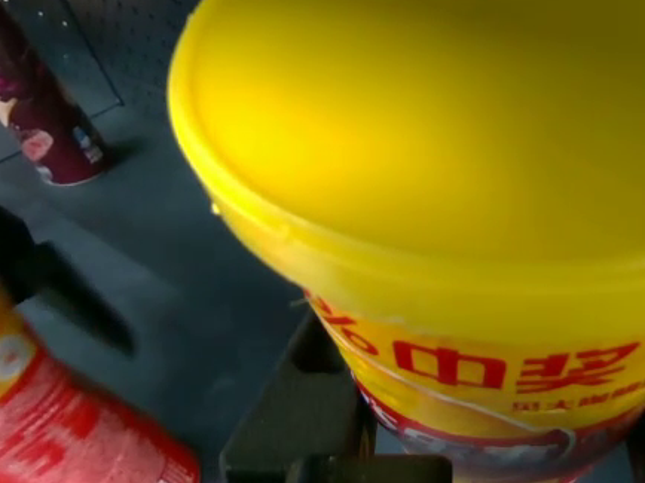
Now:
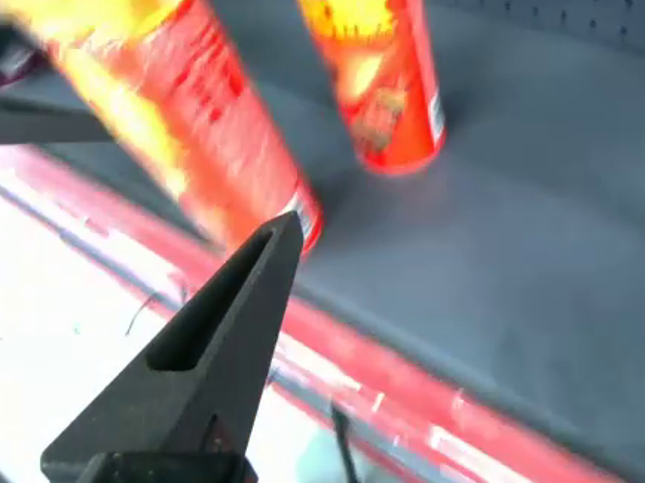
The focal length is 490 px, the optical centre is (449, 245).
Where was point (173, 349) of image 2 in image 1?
on the gripper
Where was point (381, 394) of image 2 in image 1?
out of view
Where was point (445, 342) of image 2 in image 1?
out of view
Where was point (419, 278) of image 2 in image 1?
out of view
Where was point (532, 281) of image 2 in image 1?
out of view
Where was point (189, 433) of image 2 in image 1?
on the gripper
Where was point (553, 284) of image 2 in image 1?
out of view
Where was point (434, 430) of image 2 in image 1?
out of view
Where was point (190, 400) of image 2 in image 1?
on the gripper
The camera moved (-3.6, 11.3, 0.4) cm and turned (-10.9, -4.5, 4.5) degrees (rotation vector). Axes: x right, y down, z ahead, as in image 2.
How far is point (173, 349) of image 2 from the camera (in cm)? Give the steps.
In image 1: it moves with the camera, so can't triangulate
Depth ~ 7.9 cm
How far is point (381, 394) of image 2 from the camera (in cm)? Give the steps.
In image 1: out of view, so can't triangulate
Depth ~ 26.0 cm
